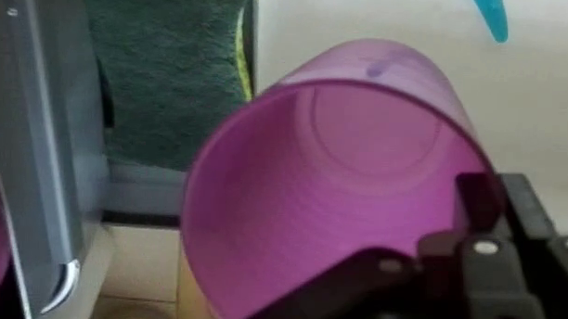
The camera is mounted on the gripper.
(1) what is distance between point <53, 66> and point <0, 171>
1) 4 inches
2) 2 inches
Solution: 2) 2 inches
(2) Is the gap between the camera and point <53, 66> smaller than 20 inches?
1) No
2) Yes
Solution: 2) Yes
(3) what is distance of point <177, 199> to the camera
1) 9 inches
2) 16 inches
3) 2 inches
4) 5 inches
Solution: 2) 16 inches
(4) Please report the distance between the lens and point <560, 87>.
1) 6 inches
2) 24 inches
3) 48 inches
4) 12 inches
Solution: 2) 24 inches
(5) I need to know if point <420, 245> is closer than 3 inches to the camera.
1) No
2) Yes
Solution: 1) No
